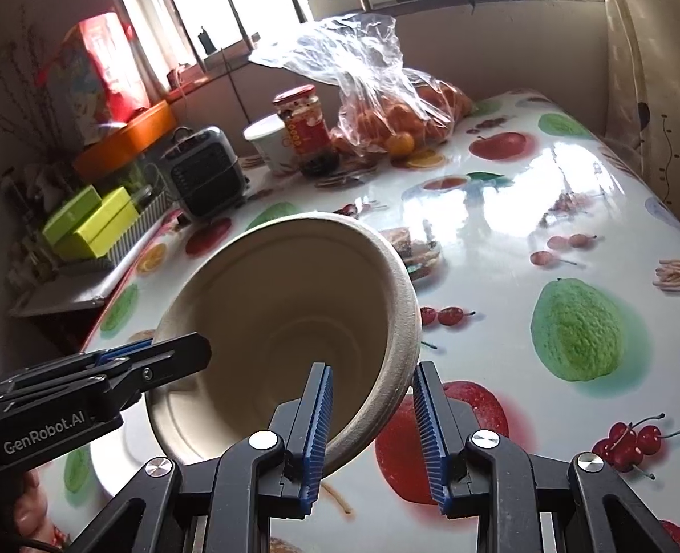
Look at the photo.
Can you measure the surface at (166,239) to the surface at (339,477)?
51.2 cm
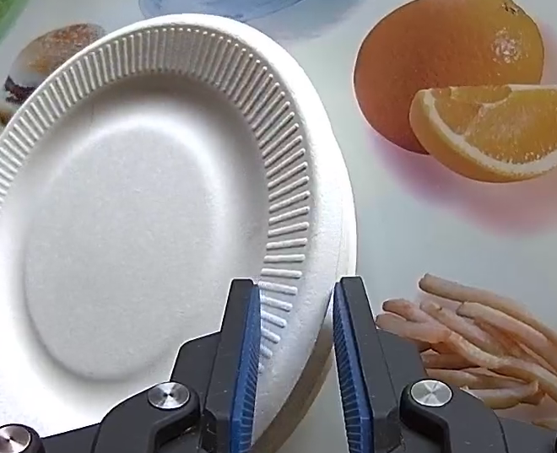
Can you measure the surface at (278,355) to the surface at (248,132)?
6.7 cm
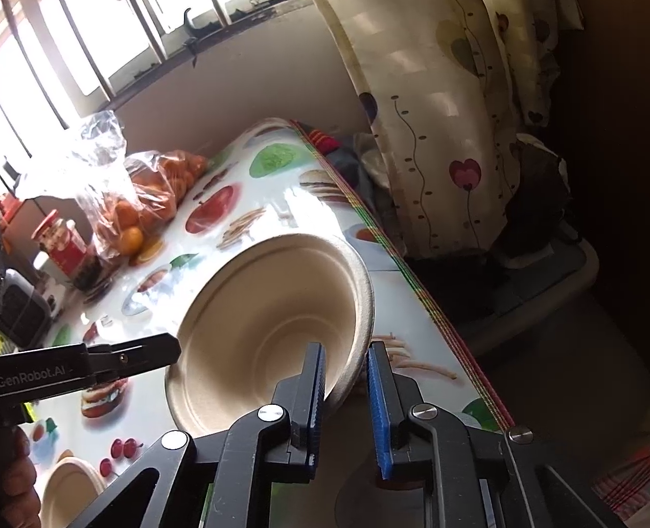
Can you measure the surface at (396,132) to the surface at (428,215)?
11.9 cm
